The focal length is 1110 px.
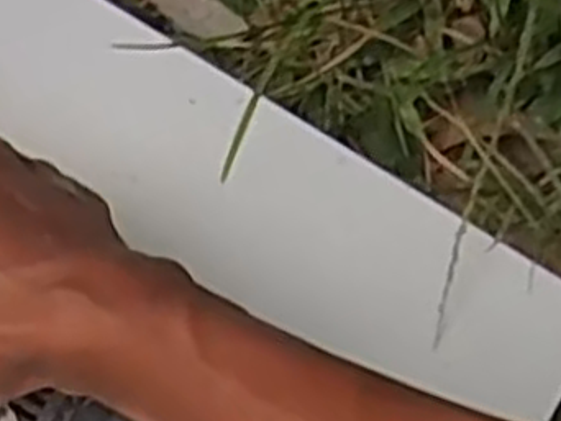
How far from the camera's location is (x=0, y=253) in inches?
13.00

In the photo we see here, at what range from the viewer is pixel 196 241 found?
484 millimetres

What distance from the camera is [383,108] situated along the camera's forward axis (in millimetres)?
567

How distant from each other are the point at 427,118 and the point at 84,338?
290mm

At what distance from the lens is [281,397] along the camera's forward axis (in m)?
0.307

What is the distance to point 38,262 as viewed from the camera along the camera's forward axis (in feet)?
1.071

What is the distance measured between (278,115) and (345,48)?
0.085 m

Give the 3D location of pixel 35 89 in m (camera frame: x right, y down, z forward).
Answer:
(-0.109, -0.054, 0.487)

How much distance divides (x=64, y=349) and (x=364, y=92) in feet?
0.916

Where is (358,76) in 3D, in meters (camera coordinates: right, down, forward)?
(0.038, -0.068, 0.568)

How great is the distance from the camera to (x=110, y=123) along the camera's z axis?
0.487 meters

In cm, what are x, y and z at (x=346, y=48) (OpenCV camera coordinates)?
(3.2, -8.1, 56.2)

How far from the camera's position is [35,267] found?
325mm

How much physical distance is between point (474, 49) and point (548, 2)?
0.138 ft

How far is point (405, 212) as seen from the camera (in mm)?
494

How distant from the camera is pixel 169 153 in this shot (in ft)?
1.597
